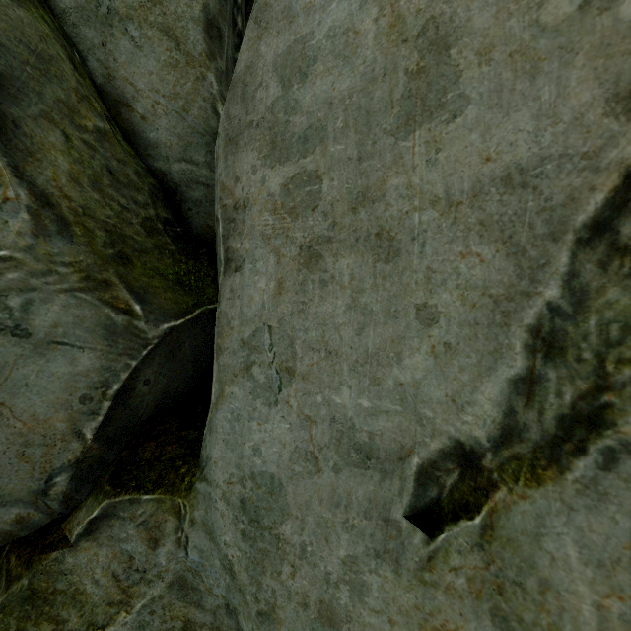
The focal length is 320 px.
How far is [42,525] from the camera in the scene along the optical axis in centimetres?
140

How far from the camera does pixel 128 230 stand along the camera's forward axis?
1.85 metres

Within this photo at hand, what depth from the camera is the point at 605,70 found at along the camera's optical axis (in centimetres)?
75

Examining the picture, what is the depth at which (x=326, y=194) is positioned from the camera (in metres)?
1.08

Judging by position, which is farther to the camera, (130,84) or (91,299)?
(130,84)

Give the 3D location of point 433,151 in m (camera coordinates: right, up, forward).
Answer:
(0.34, 0.48, 0.92)

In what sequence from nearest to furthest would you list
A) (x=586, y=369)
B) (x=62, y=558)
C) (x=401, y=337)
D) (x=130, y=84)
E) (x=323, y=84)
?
(x=586, y=369) → (x=401, y=337) → (x=323, y=84) → (x=62, y=558) → (x=130, y=84)

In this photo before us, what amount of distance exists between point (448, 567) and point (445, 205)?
3.24ft

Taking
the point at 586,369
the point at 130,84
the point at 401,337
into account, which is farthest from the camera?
the point at 130,84

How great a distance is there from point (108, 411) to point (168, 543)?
64cm

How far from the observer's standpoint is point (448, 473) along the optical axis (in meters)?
0.94

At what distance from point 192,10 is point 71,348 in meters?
2.37

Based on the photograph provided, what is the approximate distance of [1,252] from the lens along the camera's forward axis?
1.32m

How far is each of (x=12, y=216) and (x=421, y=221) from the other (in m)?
1.65

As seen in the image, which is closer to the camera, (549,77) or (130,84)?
(549,77)

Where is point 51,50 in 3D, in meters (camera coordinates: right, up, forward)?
(-1.44, 1.44, 1.72)

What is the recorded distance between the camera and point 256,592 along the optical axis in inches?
43.1

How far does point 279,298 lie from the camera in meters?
1.16

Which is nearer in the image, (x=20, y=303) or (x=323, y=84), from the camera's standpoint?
(x=323, y=84)

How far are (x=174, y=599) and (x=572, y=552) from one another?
1.41 metres

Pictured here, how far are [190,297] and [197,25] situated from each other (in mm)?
1922

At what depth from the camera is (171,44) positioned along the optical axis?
2152 mm

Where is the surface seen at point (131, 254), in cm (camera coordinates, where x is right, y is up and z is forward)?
(-104, 34, 178)
